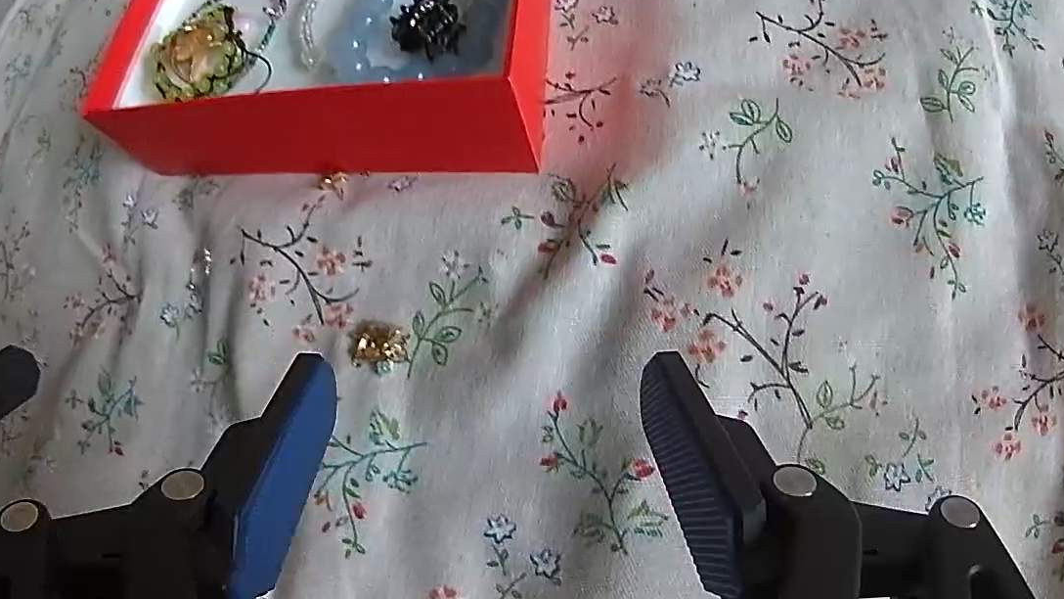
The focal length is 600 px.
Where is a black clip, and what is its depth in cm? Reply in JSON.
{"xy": [428, 23], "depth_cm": 19.0}
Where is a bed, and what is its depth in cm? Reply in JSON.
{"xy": [901, 138], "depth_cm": 17.4}
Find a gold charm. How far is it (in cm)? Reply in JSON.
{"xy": [379, 344], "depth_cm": 20.0}
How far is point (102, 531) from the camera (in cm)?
6.4
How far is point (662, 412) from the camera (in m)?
0.11
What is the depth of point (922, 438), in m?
0.14
